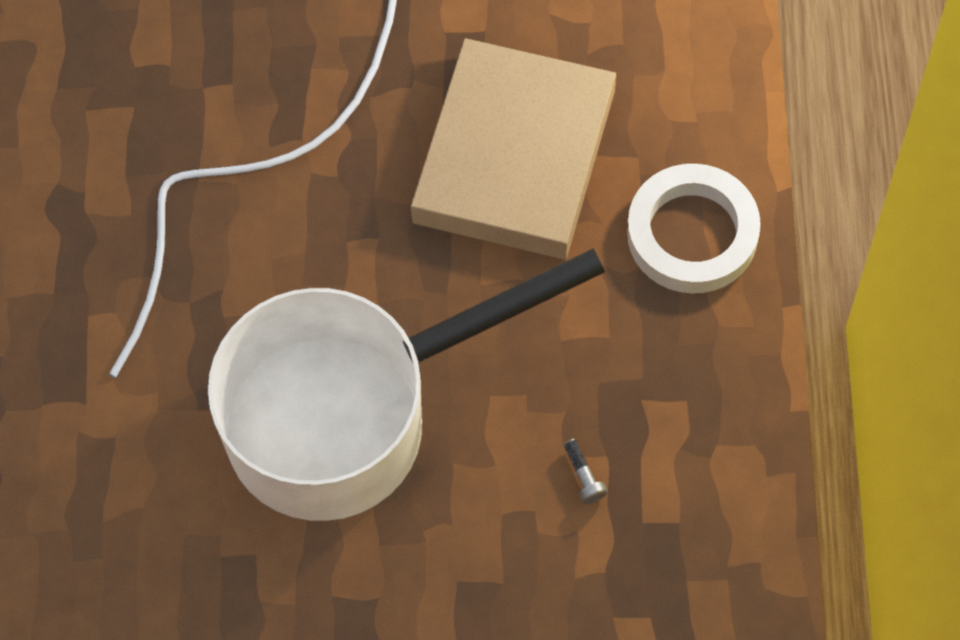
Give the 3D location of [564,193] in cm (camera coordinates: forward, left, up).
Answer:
(201.8, -7.3, 10.9)

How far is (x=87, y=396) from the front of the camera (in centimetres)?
198.6

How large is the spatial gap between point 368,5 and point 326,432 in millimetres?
418

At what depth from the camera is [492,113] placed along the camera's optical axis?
2051 mm

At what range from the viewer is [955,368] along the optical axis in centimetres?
229.3

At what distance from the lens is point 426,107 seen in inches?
82.40

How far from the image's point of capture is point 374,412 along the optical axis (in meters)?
1.971

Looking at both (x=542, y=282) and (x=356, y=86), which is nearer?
(x=542, y=282)

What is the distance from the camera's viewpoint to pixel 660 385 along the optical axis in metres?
1.981

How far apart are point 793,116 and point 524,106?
45.85 inches

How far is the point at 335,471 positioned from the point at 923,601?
0.824 meters

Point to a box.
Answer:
(514, 148)

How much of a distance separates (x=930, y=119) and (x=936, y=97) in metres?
0.040

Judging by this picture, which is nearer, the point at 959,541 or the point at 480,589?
the point at 480,589

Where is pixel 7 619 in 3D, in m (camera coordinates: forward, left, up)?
(1.909, 0.383, -0.243)

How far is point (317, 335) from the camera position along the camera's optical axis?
1993 mm

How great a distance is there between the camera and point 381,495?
1.932 m

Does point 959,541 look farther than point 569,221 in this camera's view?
Yes
